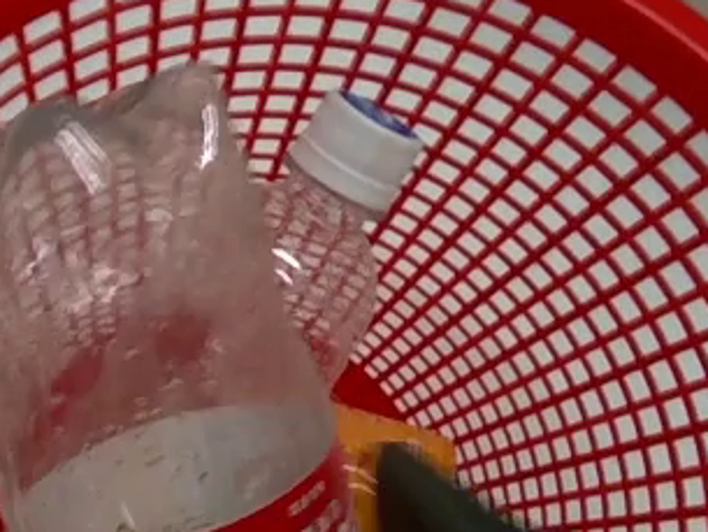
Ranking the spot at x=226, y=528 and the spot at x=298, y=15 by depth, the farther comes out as the spot at x=298, y=15.
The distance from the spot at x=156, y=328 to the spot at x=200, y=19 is 11.1 cm.
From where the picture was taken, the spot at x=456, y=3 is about 23.6 cm away.
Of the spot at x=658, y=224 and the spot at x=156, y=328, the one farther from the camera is the spot at x=658, y=224.
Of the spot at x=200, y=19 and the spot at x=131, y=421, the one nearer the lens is the spot at x=131, y=421.
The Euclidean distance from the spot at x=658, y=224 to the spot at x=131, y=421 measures 17.3 cm.
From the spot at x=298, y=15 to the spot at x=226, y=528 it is 14.5 cm.
